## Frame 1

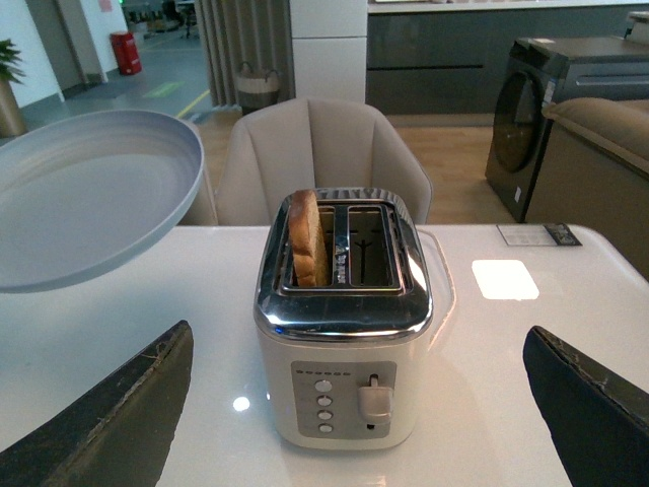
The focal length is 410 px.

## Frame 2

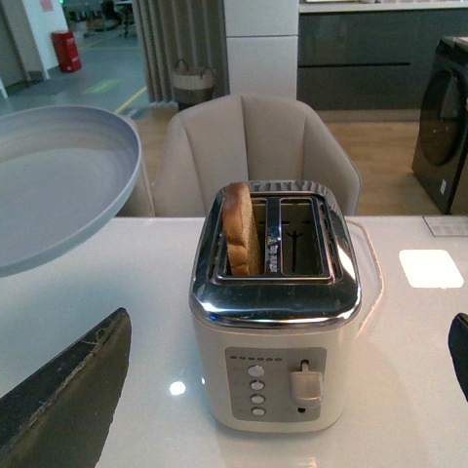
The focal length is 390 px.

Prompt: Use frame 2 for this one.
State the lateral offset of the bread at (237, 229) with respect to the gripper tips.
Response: 0.027 meters to the left

